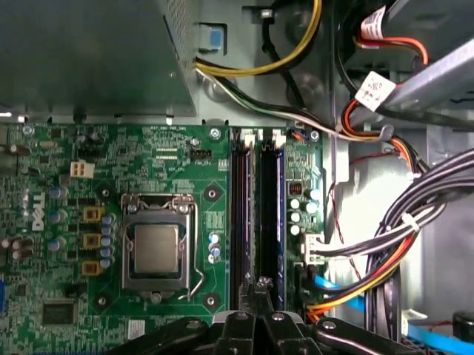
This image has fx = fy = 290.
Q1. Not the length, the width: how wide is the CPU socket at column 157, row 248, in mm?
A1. 47

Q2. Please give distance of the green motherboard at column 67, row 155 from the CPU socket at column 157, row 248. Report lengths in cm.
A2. 9.2

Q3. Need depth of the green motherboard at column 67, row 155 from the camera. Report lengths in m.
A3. 0.208

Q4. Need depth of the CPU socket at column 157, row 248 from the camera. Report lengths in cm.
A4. 20.1

